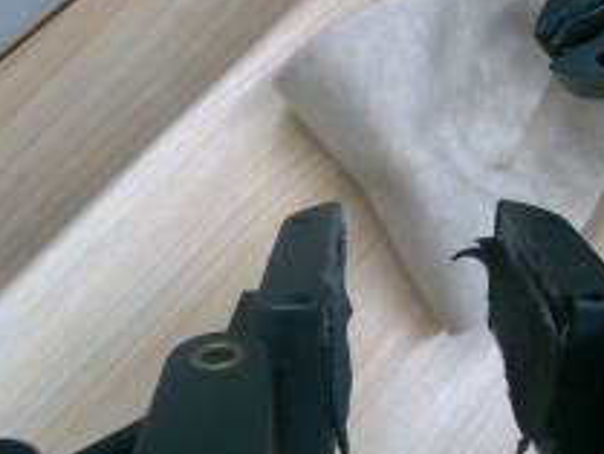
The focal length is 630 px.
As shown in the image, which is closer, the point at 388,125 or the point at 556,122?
the point at 388,125

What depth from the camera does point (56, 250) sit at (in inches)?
6.76

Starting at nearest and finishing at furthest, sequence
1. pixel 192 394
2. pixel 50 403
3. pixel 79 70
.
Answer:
pixel 192 394 < pixel 50 403 < pixel 79 70

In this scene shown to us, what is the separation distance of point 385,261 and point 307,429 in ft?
0.362

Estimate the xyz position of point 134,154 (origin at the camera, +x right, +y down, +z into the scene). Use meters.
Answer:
(-0.045, -0.020, 0.181)

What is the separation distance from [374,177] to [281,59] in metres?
0.050

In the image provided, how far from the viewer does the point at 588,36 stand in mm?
138

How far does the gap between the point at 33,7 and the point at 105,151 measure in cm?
4.0

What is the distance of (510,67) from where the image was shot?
19.0cm

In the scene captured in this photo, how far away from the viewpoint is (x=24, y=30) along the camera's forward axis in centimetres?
17.9

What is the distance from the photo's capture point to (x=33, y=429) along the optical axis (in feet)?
0.523

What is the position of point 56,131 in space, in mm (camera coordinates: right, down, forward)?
(-65, -25, 180)

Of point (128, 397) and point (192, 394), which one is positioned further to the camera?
point (128, 397)

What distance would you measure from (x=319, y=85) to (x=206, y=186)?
0.042 m

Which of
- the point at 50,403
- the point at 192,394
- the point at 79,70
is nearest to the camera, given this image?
the point at 192,394

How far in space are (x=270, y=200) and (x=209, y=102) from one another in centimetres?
3.4

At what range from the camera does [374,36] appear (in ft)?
0.547

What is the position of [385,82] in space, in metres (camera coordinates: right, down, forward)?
(0.022, -0.038, 0.166)

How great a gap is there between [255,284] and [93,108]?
0.217 ft

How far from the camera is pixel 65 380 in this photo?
0.536 ft

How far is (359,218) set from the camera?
18.4cm

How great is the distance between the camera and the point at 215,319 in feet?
0.562
